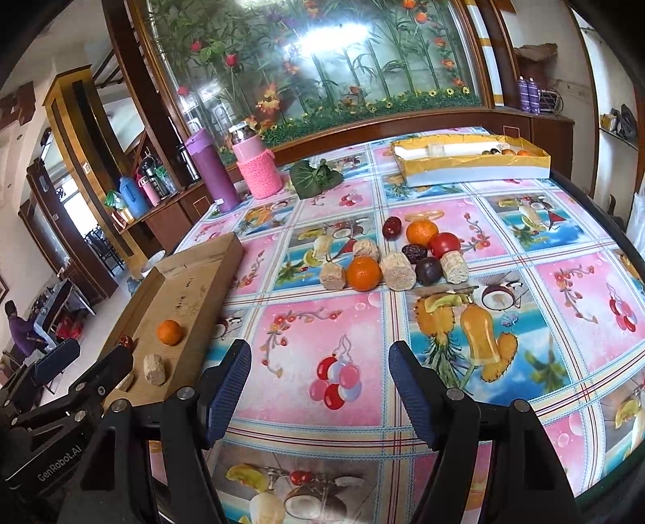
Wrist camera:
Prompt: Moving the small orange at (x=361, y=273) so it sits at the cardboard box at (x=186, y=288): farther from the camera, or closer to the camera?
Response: Farther.

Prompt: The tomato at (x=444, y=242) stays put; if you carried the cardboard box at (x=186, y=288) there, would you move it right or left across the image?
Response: Right.

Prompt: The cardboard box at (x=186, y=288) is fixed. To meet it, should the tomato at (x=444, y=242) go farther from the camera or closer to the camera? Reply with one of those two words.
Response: Farther.

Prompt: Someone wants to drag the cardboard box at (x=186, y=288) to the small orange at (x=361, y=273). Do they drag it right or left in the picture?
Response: Right.

